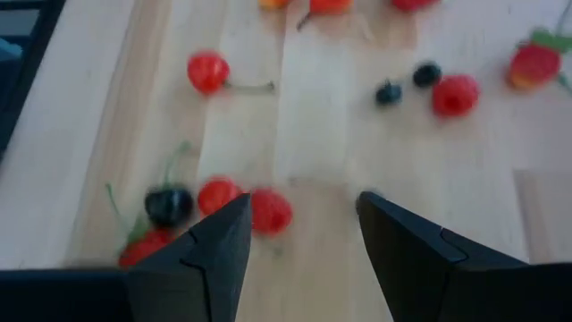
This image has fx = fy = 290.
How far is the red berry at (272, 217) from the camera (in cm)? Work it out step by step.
True span ≈ 2.4 cm
Endpoints: (271, 188), (273, 235)
Apparent span = √((273 − 271)² + (235 − 188)²) = 47 px
Distance = focal length × true span ÷ apparent span = 290 × 2.4 ÷ 47 = 14.8 cm
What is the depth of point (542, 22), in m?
0.181
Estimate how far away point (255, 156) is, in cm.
17.5
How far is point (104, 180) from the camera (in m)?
0.182
